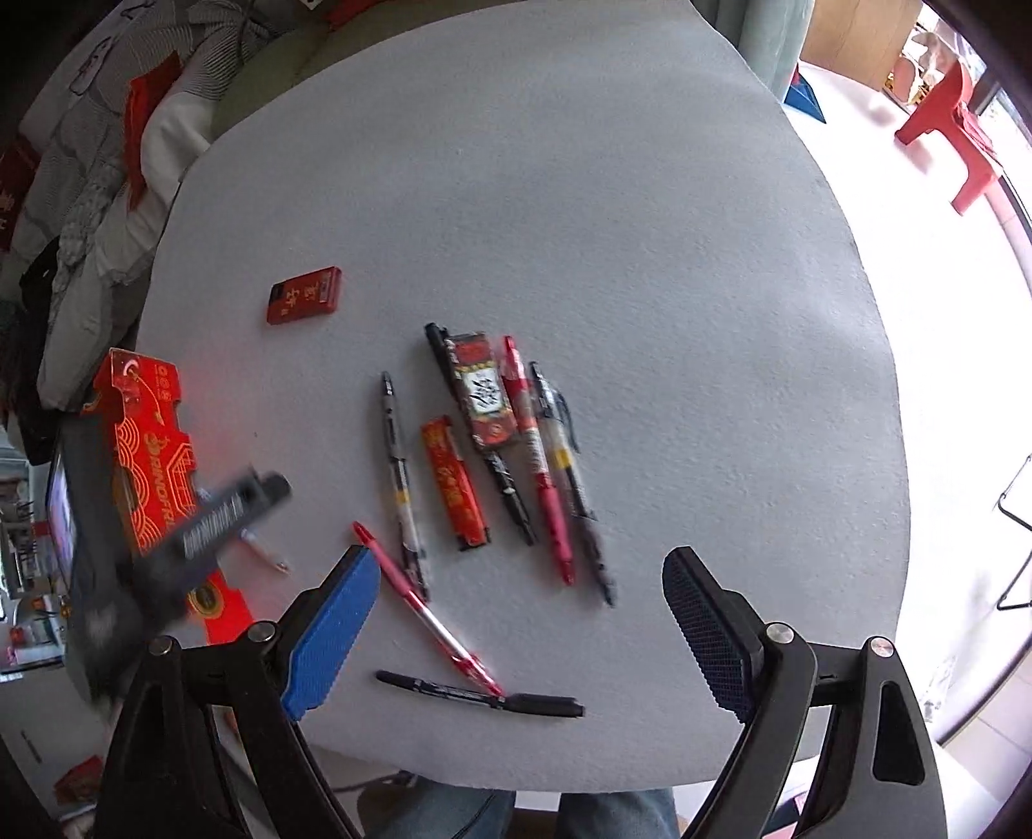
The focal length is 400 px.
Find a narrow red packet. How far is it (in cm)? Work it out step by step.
Pixel: (455, 481)
Edge pixels: (432, 420), (477, 547)
Size in pixels = sqrt((477 - 432)^2 + (547 - 420)^2) = 135 px
Physical size: about 7.9 cm
Depth = focal length * physical size / size in pixels = 400 * 7.9 / 135 = 23.4 cm
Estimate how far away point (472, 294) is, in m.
0.239
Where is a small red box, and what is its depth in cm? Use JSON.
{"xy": [304, 295], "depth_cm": 25.6}
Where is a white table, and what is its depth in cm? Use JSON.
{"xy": [613, 194], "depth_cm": 22.6}
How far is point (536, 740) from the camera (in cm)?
21.4
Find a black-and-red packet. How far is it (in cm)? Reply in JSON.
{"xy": [484, 394], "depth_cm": 22.0}
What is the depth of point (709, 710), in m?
0.195
